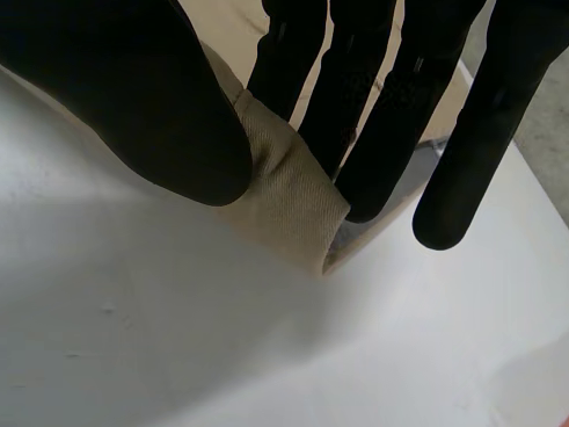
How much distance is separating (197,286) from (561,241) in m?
0.462

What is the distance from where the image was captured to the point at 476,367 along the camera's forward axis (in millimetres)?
238

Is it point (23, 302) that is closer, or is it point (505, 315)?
point (23, 302)

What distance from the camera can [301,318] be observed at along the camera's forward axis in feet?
0.583

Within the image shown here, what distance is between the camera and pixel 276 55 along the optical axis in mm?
133

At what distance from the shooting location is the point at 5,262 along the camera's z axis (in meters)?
0.123

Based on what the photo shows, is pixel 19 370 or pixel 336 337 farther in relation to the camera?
pixel 336 337

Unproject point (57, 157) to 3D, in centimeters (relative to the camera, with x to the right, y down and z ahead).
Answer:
(-7.3, -1.8, 15.0)

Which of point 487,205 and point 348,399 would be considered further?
point 487,205

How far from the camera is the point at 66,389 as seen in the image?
115 millimetres

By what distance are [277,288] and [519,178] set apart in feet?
1.369

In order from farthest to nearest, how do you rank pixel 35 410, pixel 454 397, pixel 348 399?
pixel 454 397 > pixel 348 399 > pixel 35 410

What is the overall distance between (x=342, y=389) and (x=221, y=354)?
53 mm

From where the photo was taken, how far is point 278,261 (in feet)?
0.612

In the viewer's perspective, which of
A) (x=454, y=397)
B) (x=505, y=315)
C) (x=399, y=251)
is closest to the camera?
(x=454, y=397)

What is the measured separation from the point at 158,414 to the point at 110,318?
0.030 meters

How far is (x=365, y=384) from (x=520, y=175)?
416 millimetres

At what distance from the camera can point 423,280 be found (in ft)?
0.816

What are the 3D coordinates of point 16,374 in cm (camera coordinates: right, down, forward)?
(-6.5, 3.9, 11.0)

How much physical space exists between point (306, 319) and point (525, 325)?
0.672 ft

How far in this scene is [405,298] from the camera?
0.229m

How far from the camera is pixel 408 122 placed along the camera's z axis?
0.128 m

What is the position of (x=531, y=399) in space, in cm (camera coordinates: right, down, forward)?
(14.5, 10.9, 25.6)
